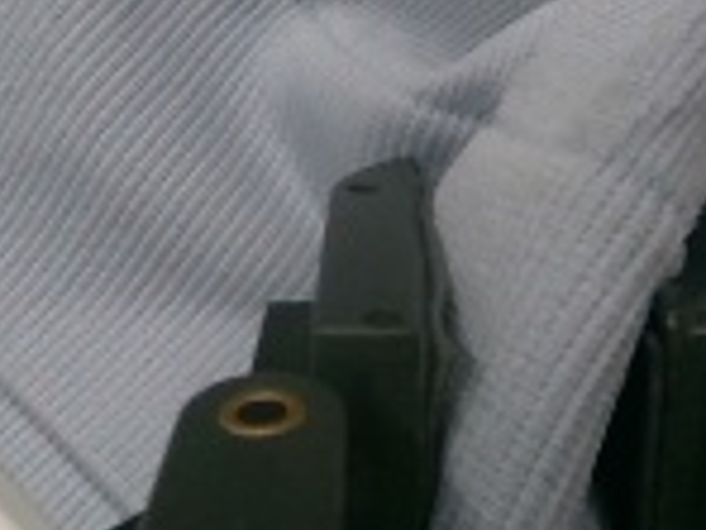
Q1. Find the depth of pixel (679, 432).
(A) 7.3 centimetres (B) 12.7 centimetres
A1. (A)

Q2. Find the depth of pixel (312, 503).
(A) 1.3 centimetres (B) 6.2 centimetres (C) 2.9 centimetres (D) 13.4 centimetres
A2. (B)

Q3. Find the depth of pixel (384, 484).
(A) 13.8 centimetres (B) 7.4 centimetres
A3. (B)

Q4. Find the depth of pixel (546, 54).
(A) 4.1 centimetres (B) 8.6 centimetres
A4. (B)

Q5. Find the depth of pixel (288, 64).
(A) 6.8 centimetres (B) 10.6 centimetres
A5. (B)

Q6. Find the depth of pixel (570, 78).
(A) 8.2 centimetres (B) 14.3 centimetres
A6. (A)

